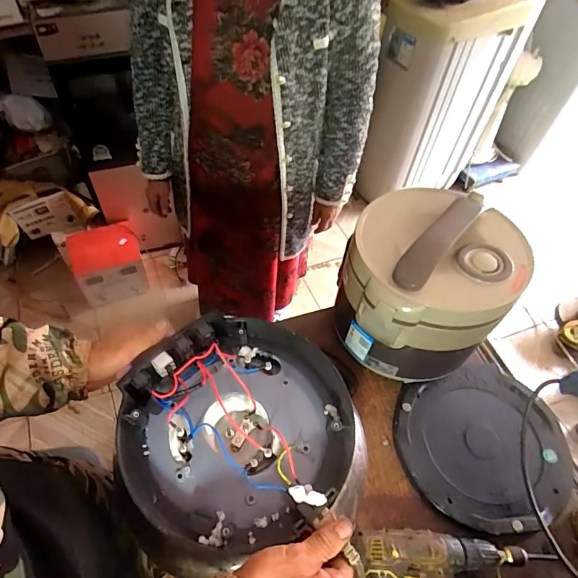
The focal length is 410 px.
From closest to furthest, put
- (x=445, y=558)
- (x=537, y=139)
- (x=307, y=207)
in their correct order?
(x=445, y=558) → (x=307, y=207) → (x=537, y=139)

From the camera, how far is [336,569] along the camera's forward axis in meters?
0.352

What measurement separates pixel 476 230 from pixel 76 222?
140.1 centimetres

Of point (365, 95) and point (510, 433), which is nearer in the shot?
point (510, 433)

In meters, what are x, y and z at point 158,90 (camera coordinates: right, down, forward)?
(-0.270, -0.398, 0.845)

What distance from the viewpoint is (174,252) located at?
68.68 inches

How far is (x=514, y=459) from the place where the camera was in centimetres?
61.2

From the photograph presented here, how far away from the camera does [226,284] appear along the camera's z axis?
1.226 meters

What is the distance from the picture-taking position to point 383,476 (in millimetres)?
593

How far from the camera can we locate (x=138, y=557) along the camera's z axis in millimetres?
561

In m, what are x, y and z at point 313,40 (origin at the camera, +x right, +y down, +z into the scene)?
(0.035, -0.404, 0.726)

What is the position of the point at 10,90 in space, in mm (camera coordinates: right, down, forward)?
(-1104, -780, 1578)

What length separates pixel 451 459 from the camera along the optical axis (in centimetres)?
60.3

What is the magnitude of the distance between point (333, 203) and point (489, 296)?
1.863 feet

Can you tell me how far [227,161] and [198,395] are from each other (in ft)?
1.913

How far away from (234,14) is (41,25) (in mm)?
637

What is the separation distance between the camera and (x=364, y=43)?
2.554 ft

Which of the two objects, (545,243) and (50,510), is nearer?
(50,510)

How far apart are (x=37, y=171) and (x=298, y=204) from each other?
1.166 meters

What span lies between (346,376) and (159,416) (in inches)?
13.62

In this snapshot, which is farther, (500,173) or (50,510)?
(500,173)

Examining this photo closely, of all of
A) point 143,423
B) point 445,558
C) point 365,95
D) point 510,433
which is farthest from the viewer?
point 365,95

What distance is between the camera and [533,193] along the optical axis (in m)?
2.262
